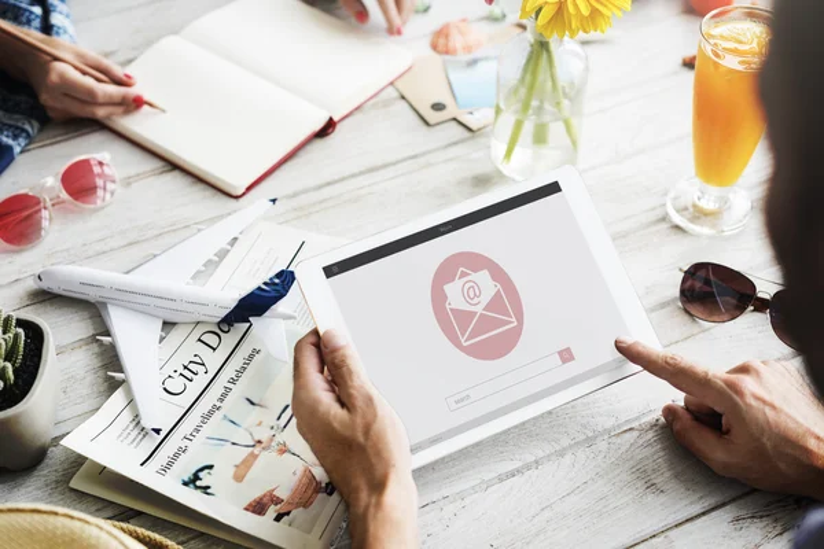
Query: How far away does the toy airplane model sit from the point where this was shot, in mm? A rough figure will do. Return JSON.
Result: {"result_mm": 1099}
Query: what is distance of the glass vase to the camera
Use mm. A rough figure will do. Return JSON.
Result: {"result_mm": 1179}
Query: Pick the farther one: the point at (x=621, y=113) or the black sunglasses at (x=731, y=297). Return JSON.
Result: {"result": "point at (x=621, y=113)"}
Query: What is the depth value of the point at (x=801, y=280), in mm? A rough figure will do. Return JSON.
Result: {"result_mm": 753}
Query: camera to the point at (x=249, y=229) distance pls
Use mm. A rough figure will do. Return JSON.
Result: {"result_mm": 1182}
Query: In this picture, how far from the camera is the point at (x=168, y=107), in mm? A rough figure will do. Return JSON.
Result: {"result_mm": 1275}
Query: how far between the black sunglasses at (x=731, y=297) and the toy airplane model at (x=172, y=304)
Use mm. A rough figure will do. Return JSON.
Result: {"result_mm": 496}
